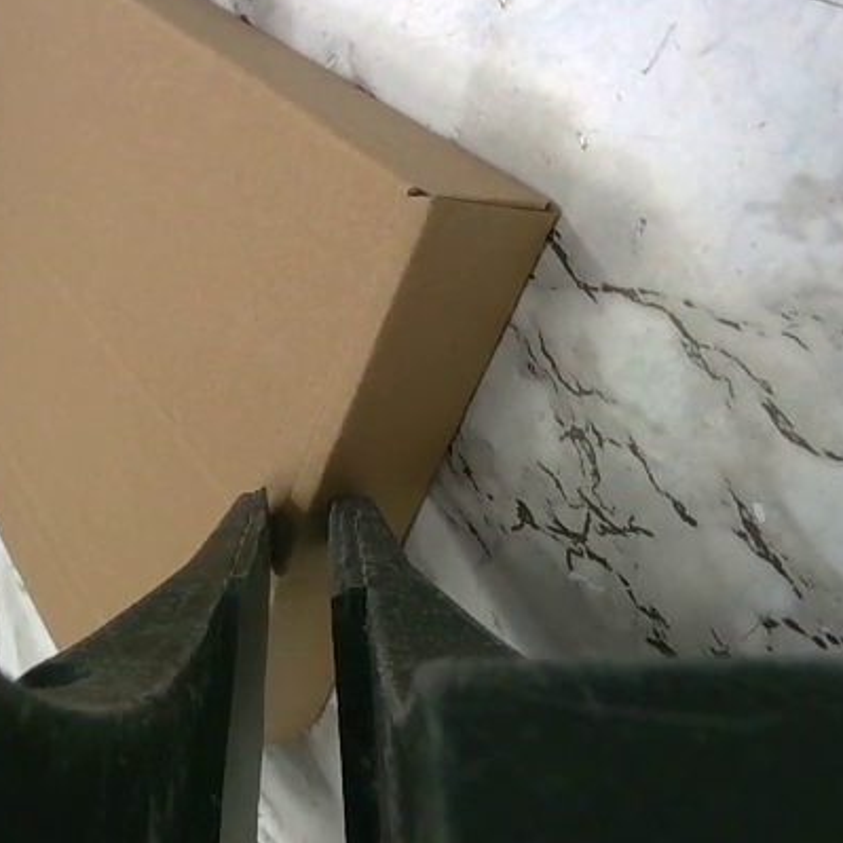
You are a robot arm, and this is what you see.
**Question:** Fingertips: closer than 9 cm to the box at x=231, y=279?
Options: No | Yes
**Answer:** Yes

